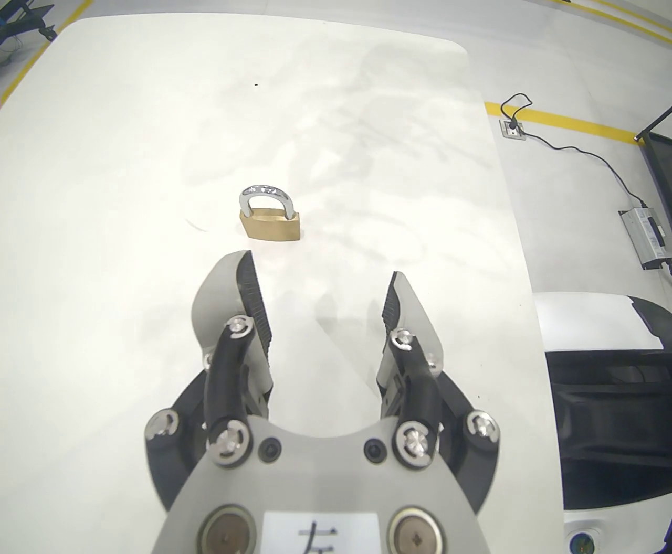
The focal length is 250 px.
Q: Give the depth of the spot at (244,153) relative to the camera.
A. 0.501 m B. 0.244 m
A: B
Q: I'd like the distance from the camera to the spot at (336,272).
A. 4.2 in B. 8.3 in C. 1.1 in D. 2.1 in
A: B
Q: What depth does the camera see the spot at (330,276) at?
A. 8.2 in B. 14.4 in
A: A
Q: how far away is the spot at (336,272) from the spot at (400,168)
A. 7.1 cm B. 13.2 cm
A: B
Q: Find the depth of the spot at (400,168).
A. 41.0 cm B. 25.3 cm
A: B
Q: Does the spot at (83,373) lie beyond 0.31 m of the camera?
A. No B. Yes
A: A
